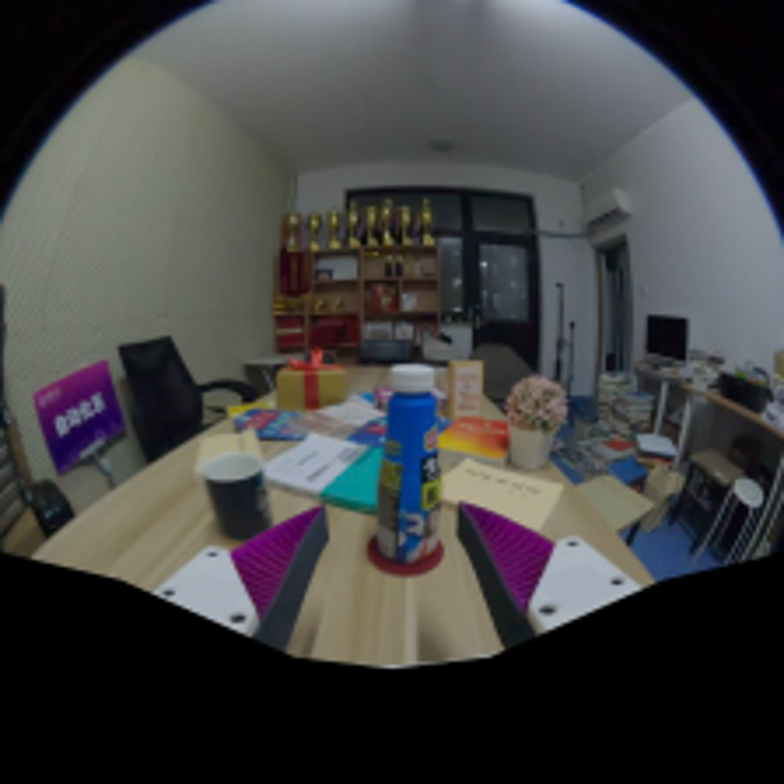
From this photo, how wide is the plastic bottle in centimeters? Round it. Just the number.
5
